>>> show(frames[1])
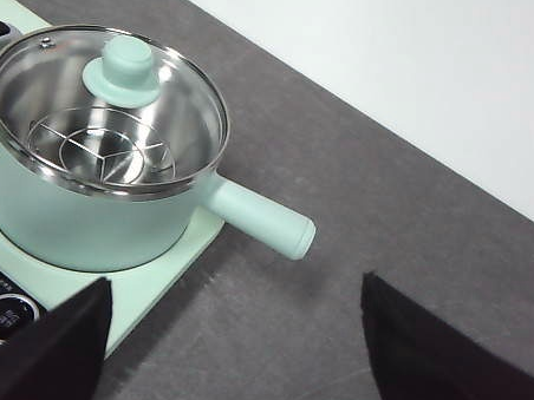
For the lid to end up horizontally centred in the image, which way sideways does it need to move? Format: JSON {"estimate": "right"}
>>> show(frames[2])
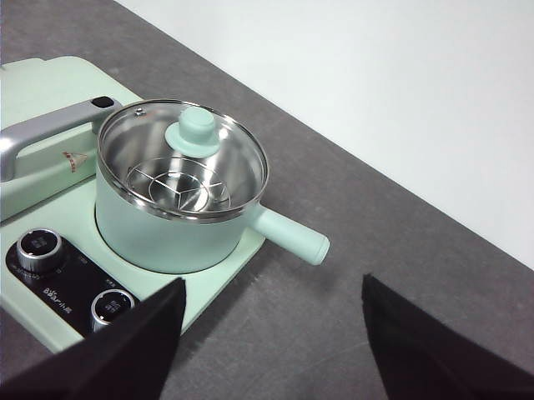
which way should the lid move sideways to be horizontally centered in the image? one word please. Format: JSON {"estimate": "right"}
